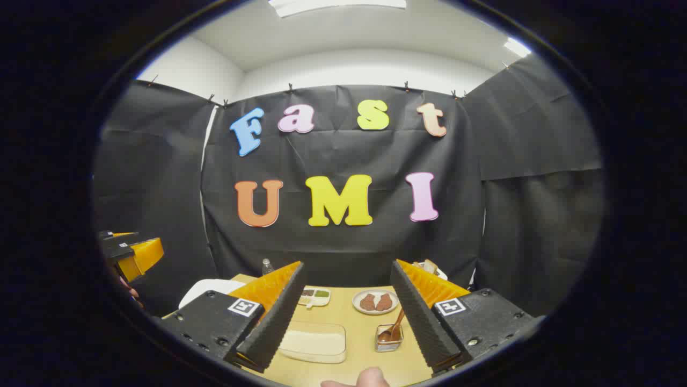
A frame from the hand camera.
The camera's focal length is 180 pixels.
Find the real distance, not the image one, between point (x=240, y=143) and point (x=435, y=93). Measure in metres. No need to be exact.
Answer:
Around 1.58 metres.
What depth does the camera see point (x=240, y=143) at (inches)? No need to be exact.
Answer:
The depth is 38 inches.
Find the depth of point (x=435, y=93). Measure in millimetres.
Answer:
That's 1057 millimetres.
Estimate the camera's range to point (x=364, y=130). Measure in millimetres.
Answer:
It's roughly 1009 millimetres from the lens.
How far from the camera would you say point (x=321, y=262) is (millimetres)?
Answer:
Estimated at 927 millimetres.
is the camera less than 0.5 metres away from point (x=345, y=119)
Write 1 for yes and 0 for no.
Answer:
0
